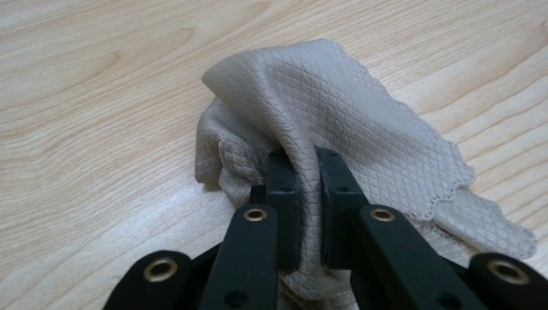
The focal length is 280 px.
Looking at this photo, would you say pixel <175, 137> is nearer to the camera than pixel <505, 264>?
=> Nope.
Depth of pixel <67, 133> from the viewer? [m] Use a full sentence.
=> The z-distance from the camera to pixel <67, 133> is 0.131 meters.
Need depth of pixel <131, 27> from the camera. [m] Use a full sentence.
=> The z-distance from the camera to pixel <131, 27> is 0.164 meters.
What is the distance between the camera and pixel <513, 180>? [m] Use a full sentence.
=> The distance from the camera to pixel <513, 180> is 0.119 meters.
Can you see whether pixel <524, 82> or pixel <74, 215> is farther from the camera? Use a full sentence.
=> Of the two, pixel <524, 82> and pixel <74, 215>, the farther is pixel <524, 82>.
